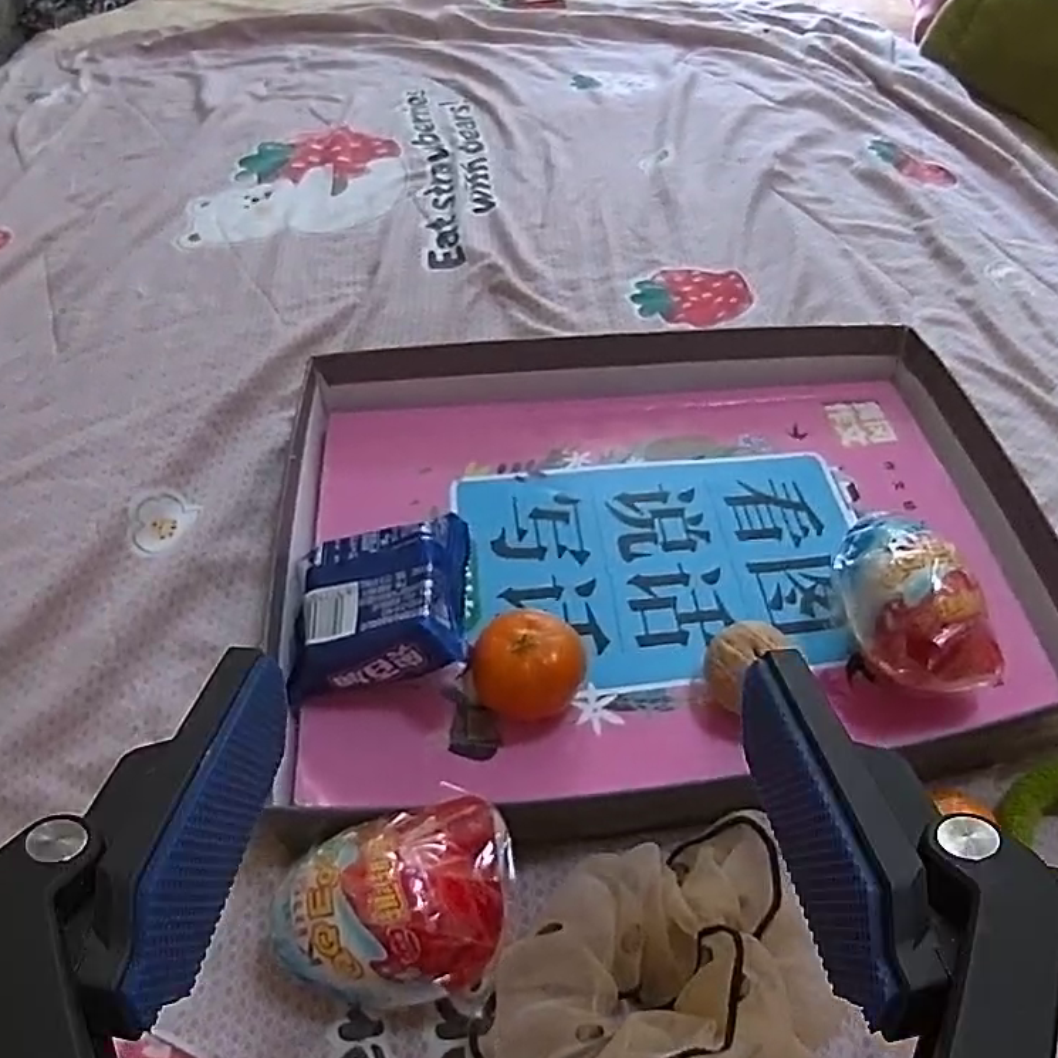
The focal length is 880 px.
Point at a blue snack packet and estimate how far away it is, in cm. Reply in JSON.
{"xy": [384, 609], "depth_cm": 29.7}
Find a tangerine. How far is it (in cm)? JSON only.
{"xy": [526, 666], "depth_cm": 28.8}
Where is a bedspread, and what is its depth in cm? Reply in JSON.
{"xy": [83, 372], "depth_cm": 43.0}
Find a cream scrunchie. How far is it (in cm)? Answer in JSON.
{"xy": [651, 1004], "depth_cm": 19.4}
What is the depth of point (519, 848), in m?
0.269
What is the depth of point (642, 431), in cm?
41.9
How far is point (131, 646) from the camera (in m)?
0.315
